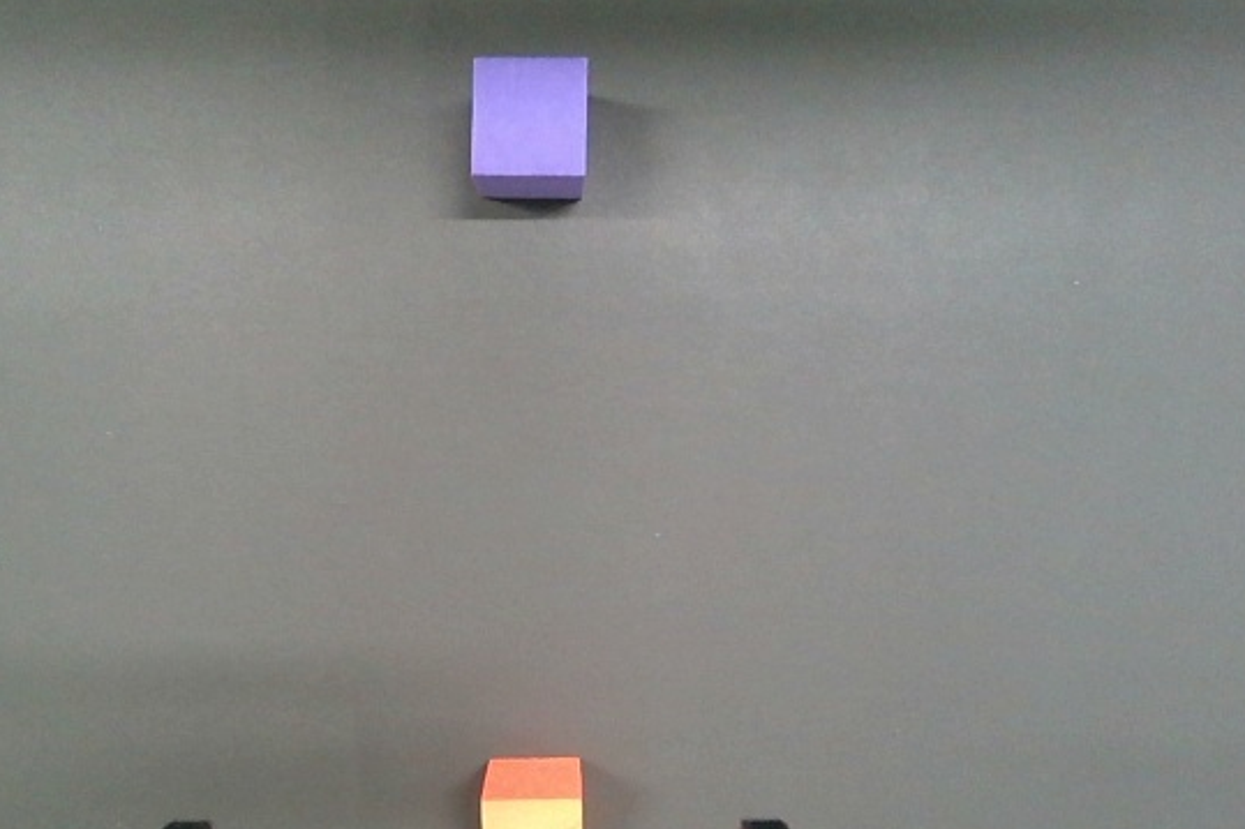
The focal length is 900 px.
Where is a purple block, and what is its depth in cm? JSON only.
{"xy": [530, 100], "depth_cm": 47.4}
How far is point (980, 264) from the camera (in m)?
0.527
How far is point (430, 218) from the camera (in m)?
0.538
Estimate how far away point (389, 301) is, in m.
0.546
